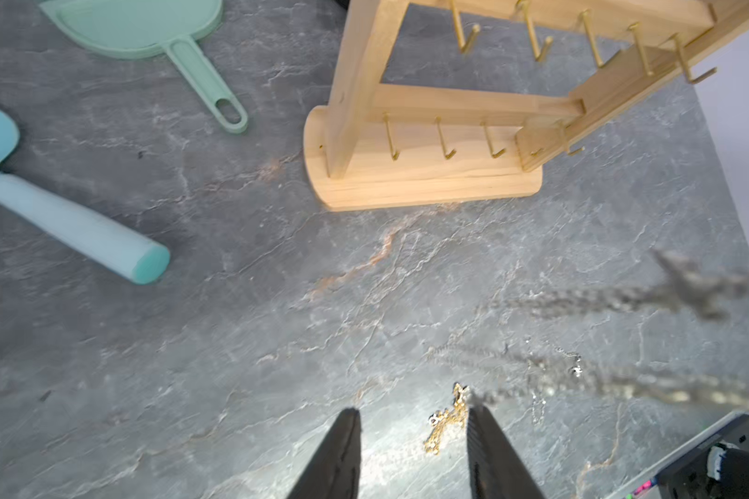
(1) To remove the blue trowel at (54,215) from the shot by discarding one half, left or right, which half goes?
A) left
B) right
Solution: A
(2) After turning the picture upside down, would the green dustpan at (143,15) end up nearer the bottom edge than the blue trowel at (54,215)?
A) no
B) yes
Solution: B
(3) If the blue trowel at (54,215) slid straight away from the gripper, which way would it move across this image, left or right?
A) left
B) right
Solution: A
